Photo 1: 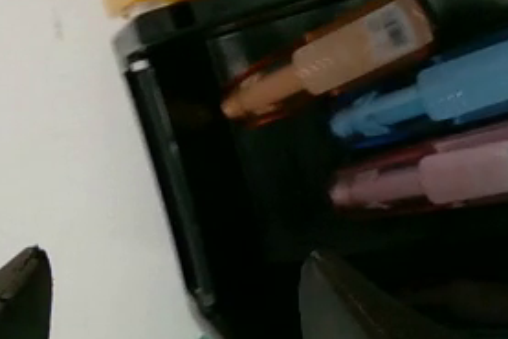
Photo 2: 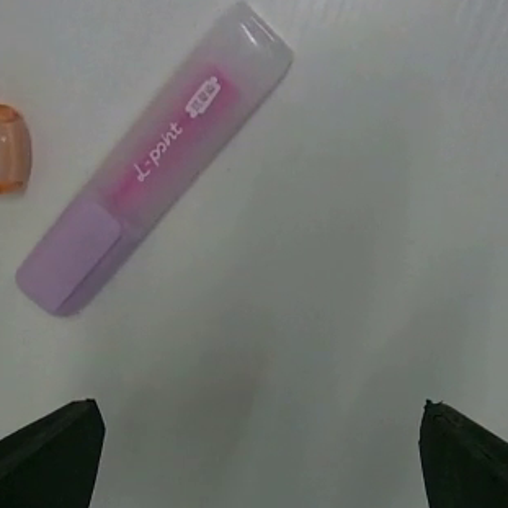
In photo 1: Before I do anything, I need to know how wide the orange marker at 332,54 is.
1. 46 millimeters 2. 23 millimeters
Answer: 2. 23 millimeters
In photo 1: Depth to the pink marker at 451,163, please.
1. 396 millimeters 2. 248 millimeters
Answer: 2. 248 millimeters
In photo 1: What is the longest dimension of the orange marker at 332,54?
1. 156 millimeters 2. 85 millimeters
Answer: 2. 85 millimeters
